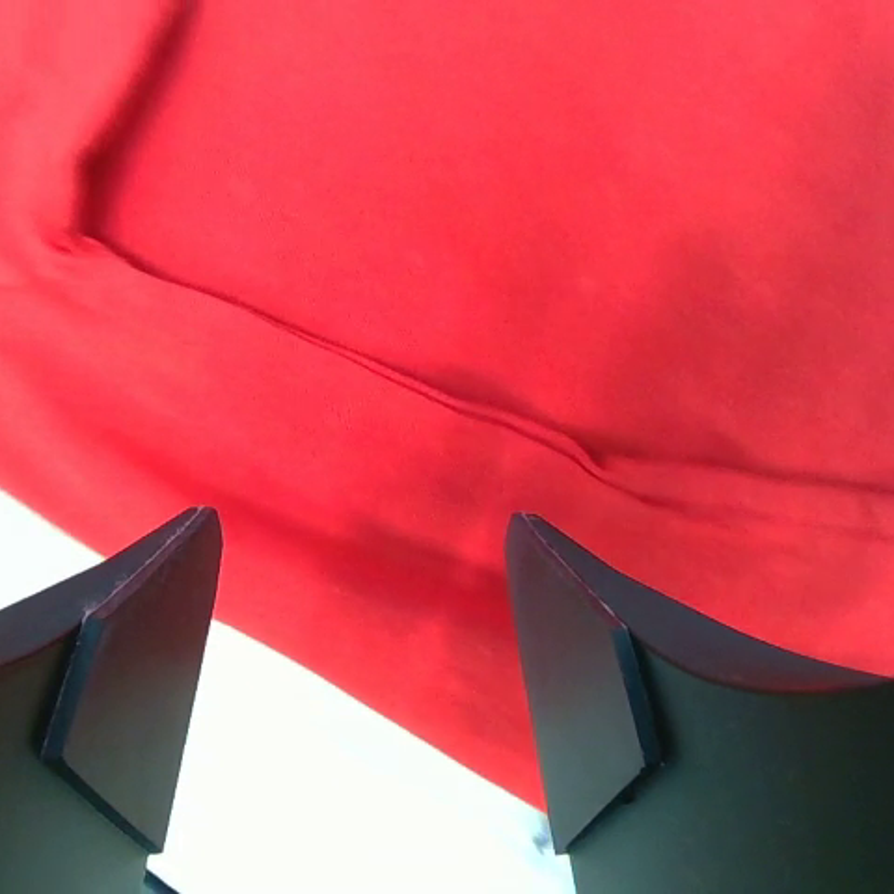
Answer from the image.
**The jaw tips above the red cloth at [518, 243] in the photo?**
No.

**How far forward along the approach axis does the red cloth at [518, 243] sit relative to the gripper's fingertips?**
2.9in in the pointing direction.

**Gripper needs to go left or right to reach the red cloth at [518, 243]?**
Confirmed: right.

